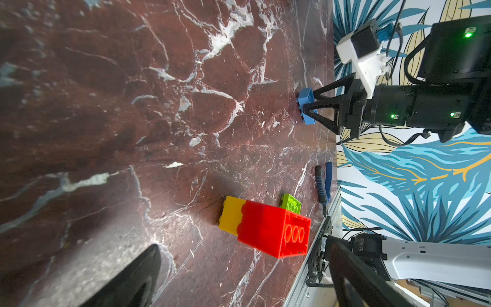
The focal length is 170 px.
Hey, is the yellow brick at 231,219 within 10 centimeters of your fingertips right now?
yep
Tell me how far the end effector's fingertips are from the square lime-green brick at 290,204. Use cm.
22.2 centimeters
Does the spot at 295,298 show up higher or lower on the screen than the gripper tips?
lower
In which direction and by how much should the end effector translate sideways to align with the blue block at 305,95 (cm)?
right 11.6 centimeters
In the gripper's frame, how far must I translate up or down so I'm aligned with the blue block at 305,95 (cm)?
up 3.2 centimeters
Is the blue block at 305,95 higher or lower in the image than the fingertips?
higher
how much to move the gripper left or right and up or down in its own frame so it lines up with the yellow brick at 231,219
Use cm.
left 1.4 centimeters and down 4.2 centimeters
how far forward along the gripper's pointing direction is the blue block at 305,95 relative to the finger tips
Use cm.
27.8 centimeters
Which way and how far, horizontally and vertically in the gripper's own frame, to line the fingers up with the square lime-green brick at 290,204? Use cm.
right 7.9 centimeters and down 12.2 centimeters
